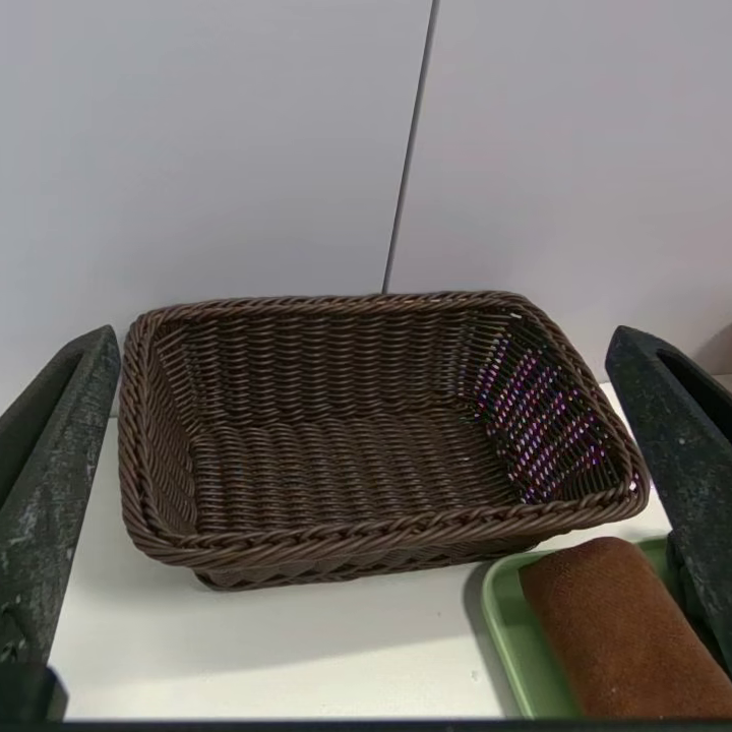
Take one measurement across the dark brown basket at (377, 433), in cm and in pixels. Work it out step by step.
Physical size ≈ 18.7 cm
Edges: (368, 296), (391, 570)
Size in the image = √((391 − 368)² + (570 − 296)²) = 275 px
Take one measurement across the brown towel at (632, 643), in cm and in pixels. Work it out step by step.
Physical size ≈ 7.3 cm
Edges: (570, 687), (680, 610)
Size in the image = √((680 − 570)² + (687 − 610)²) = 134 px
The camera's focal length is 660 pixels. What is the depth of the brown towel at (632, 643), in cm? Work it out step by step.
Distance = focal length × physical size ÷ size in the image = 660 × 7.3 ÷ 134 = 36.0 cm
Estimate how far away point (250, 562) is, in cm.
32.8
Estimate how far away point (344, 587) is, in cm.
41.8
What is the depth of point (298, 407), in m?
0.51
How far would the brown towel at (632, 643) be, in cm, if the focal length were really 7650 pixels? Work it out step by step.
Distance = focal length × physical size ÷ size in the image = 7650 × 7.3 ÷ 134 = 416.8 cm
